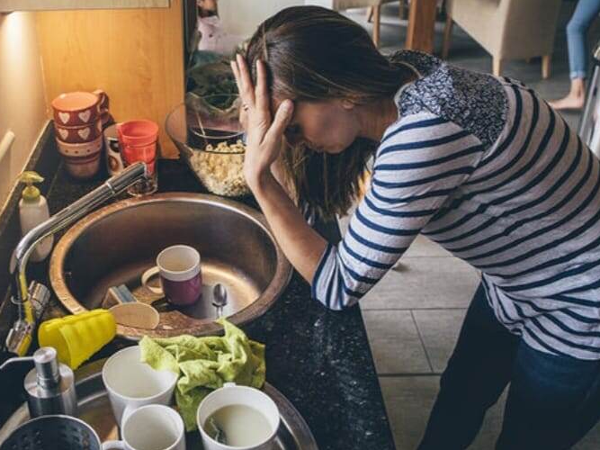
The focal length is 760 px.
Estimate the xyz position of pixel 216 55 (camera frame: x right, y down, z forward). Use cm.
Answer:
(-21, -43, 190)

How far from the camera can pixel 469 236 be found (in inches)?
44.3

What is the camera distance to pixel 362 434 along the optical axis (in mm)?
990

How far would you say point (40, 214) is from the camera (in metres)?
1.28

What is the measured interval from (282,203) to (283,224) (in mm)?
34

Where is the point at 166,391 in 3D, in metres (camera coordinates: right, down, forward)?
(-0.17, 0.21, 0.95)

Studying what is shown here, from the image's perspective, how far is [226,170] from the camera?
59.6 inches

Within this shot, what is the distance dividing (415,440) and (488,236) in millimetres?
1045

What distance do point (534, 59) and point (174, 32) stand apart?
3584 millimetres

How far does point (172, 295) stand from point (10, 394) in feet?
1.37

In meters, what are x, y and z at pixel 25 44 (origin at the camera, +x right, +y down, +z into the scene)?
(-0.53, -0.35, 1.47)

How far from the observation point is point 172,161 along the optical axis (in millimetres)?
1680

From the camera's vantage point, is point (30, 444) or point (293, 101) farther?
point (293, 101)

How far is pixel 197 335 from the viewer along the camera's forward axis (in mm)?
1145

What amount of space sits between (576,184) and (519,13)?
3.02 m

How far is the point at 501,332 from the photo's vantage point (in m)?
1.46

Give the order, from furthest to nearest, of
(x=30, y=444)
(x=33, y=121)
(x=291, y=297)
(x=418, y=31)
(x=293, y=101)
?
(x=418, y=31) > (x=33, y=121) > (x=291, y=297) > (x=293, y=101) > (x=30, y=444)

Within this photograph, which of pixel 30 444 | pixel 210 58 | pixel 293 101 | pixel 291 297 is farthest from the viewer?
pixel 210 58

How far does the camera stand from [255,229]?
1.50m

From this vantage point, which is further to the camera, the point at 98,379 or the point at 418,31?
the point at 418,31

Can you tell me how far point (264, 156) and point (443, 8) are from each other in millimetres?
4554

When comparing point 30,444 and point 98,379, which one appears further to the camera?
point 98,379

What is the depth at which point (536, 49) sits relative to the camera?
159 inches
